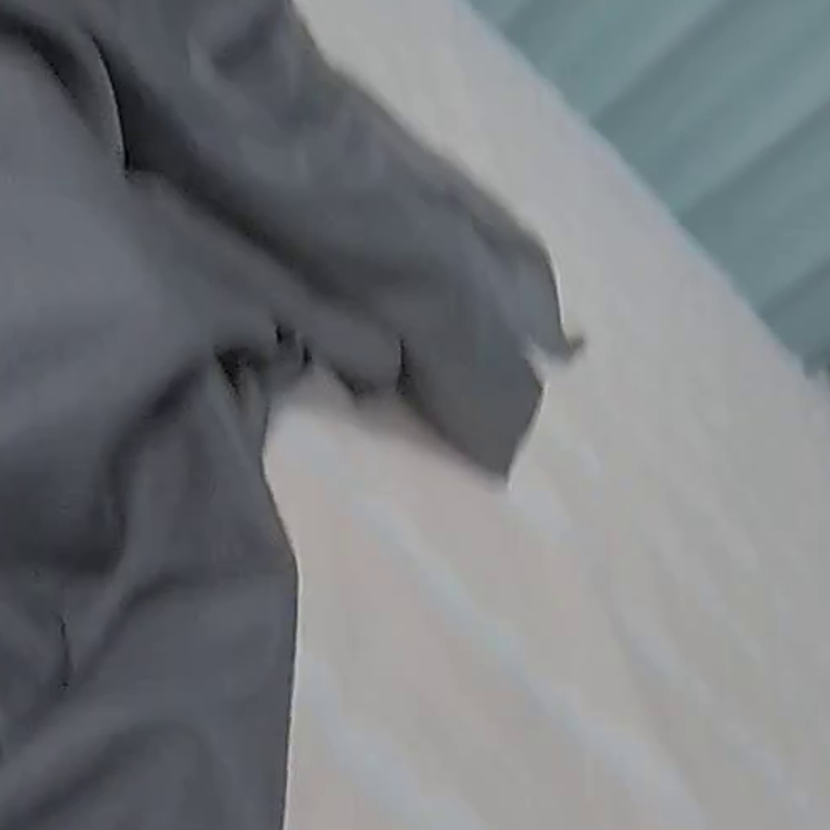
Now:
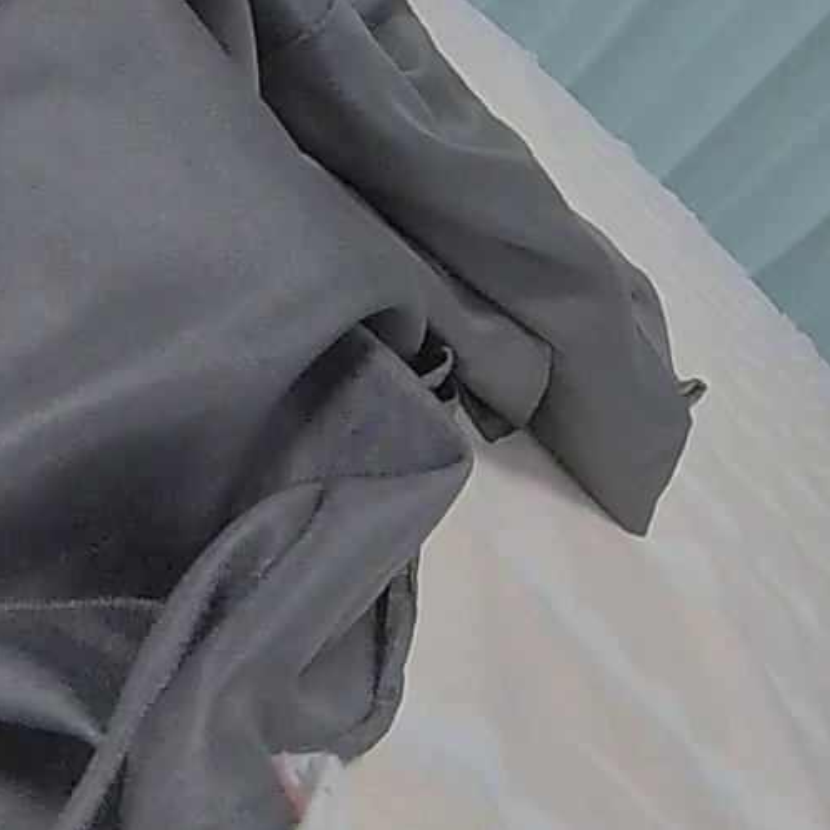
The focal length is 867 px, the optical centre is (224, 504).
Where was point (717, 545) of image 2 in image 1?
[580, 490]
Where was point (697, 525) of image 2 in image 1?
[560, 472]
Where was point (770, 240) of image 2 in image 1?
[712, 166]
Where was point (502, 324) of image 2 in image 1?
[356, 317]
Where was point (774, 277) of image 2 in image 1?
[710, 205]
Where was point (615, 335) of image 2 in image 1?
[463, 323]
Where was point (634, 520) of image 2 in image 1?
[494, 470]
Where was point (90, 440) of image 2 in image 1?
out of view
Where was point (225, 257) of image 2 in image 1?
[78, 316]
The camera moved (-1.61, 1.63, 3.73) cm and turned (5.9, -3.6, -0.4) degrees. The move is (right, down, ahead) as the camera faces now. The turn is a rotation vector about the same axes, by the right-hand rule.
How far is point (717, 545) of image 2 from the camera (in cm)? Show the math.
In image 1: (580, 490)
Lens distortion: too large to triangulate
Estimated depth: about 32.0 cm
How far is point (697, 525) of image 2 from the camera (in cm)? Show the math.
In image 1: (560, 472)
Lens distortion: too large to triangulate
Estimated depth: about 32.0 cm
